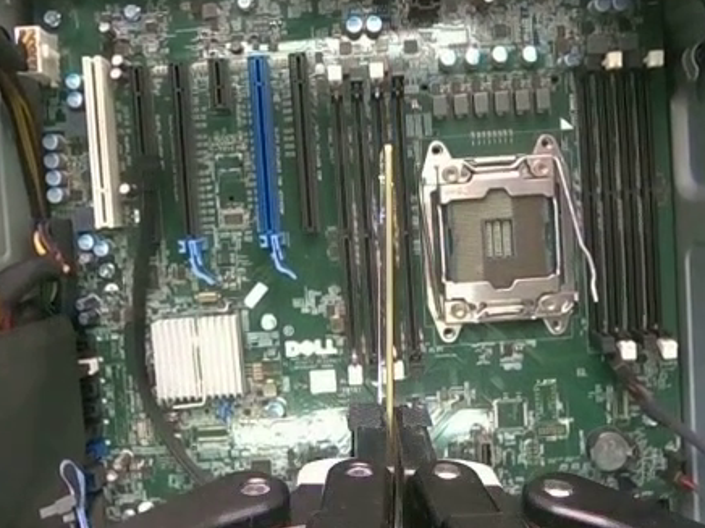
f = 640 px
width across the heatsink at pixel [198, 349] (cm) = 4.6
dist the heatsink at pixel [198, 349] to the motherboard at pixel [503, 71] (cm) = 21.2
